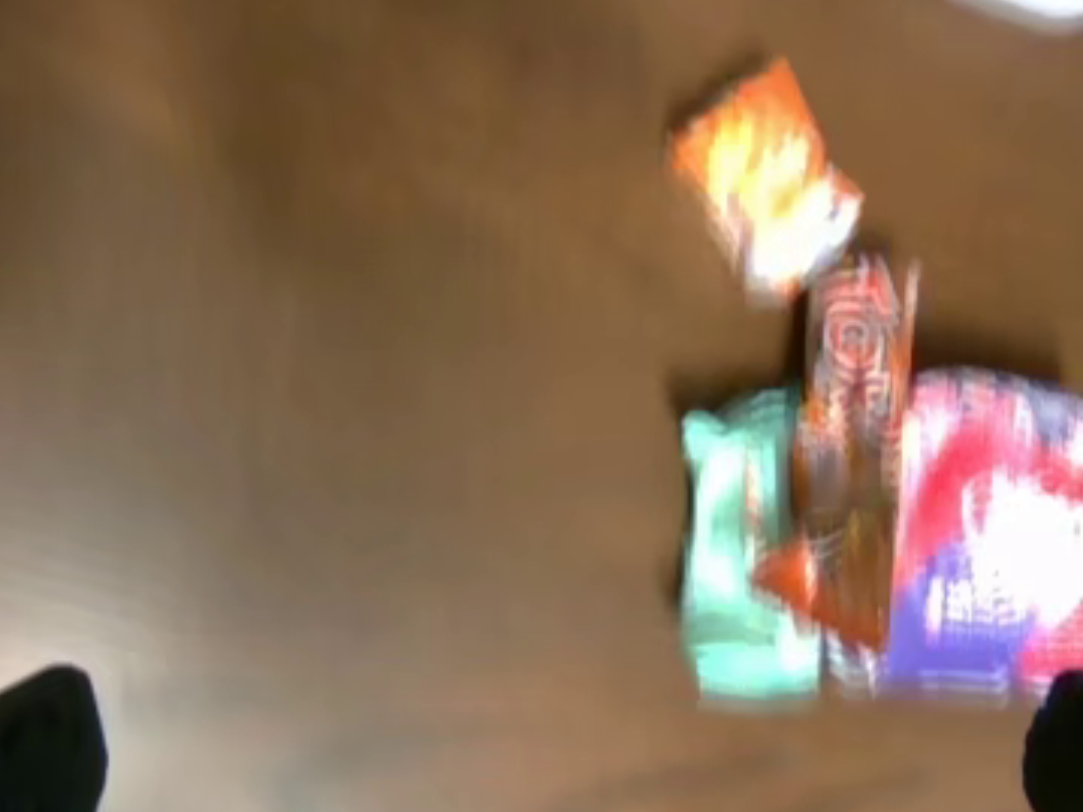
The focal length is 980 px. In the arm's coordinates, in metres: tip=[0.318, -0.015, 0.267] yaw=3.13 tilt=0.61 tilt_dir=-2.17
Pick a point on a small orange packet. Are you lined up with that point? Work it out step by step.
Small orange packet: pixel (749, 152)
Spot straight below the gripper: (273, 495)
Error right in the image ~ 0.174 m
Error up in the image ~ 0.134 m
Image right, in the arm's axes = (cos(yaw), sin(yaw)) = (cos(3.13), sin(3.13)) = (-1.000, 0.012)
Image up, in the arm's axes = (-sin(yaw), cos(yaw)) = (-0.012, -1.000)
Move = error right * image right + error up * image up = 0.174 * (-1.000, 0.012) + 0.134 * (-0.012, -1.000) = (-0.176, -0.132) m
Goal = tip + move = (0.318, -0.015) + (-0.176, -0.132) = (0.142, -0.147) m
Distance to move = sqrt((-0.176)**2 + (-0.132)**2) = 0.220 m
Lined up (within 0.02 m)? 0.220 >= 0.02, so no
